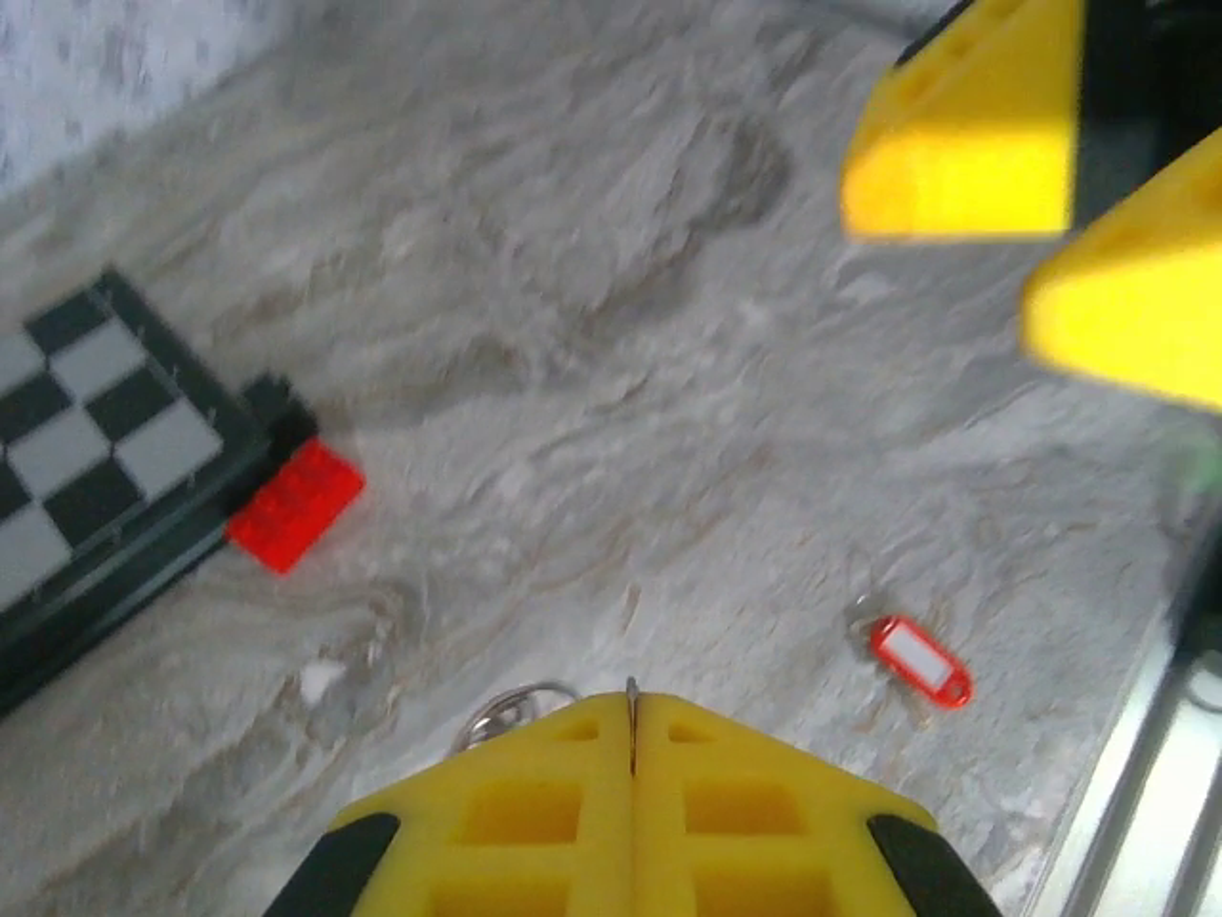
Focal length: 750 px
Which side edge, left or right, would the tiny red rectangular key tag near (905, 648) leave the frame through if it took the longest horizontal path out? Left.
From the camera's view, does putting your hand on the right side of the red block near (294, 507) and pushing move the red block near (294, 507) toward the tiny red rectangular key tag near (905, 648)? No.
In top-left-origin pixel coordinates, is the y of the tiny red rectangular key tag near (905, 648) minus the y of the red block near (294, 507) negative or positive? Positive.
